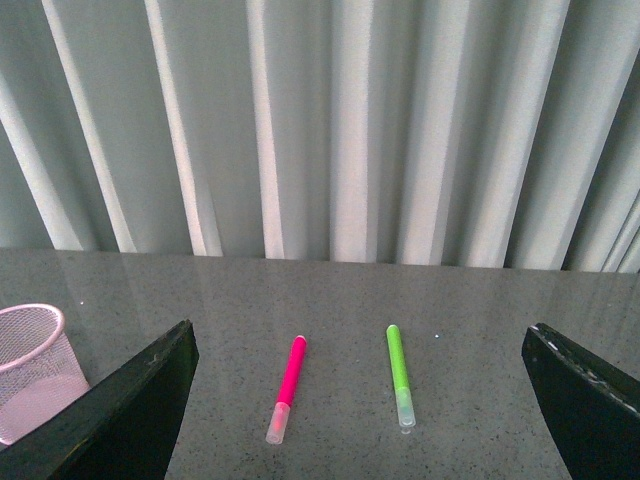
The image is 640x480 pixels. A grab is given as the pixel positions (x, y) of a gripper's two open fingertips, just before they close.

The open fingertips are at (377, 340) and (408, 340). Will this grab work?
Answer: No

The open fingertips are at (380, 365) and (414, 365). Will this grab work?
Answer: Yes

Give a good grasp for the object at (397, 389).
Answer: [[381, 373], [415, 374]]

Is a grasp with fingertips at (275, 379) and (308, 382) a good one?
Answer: Yes

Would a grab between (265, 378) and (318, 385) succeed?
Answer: Yes

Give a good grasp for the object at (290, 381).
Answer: [[273, 384], [307, 388]]

